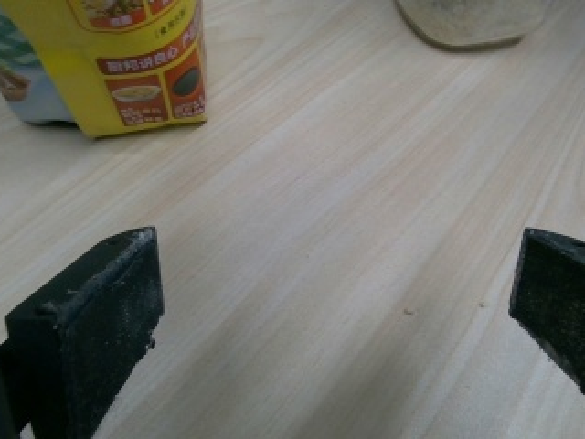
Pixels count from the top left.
point (236, 128) camera depth (metres):
0.17
point (116, 271) camera depth (metres):
0.07
point (582, 79) camera depth (metres):
0.21
